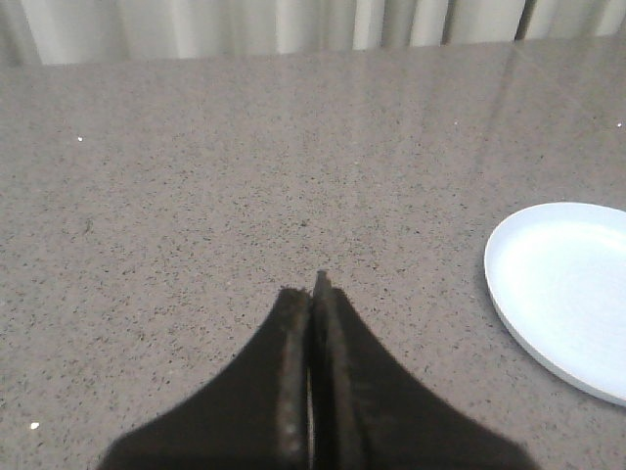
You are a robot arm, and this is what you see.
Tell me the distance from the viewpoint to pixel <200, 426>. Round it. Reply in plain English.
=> The z-distance from the camera to pixel <200, 426> is 6 centimetres.
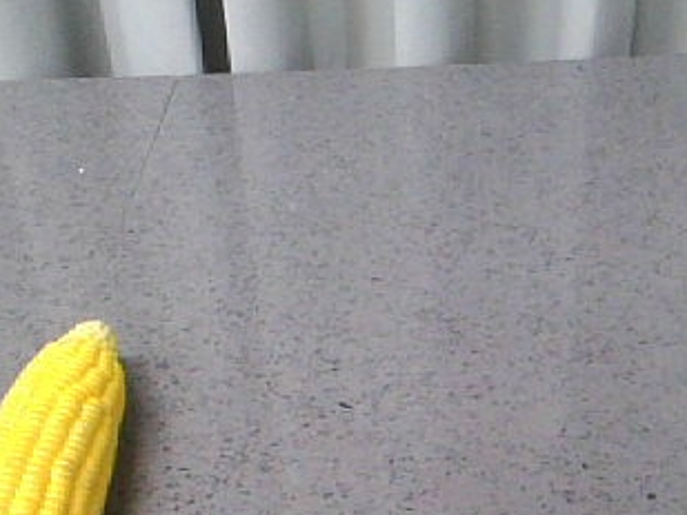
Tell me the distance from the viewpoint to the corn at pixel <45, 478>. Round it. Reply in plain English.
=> The z-distance from the camera to the corn at pixel <45, 478> is 36 centimetres.
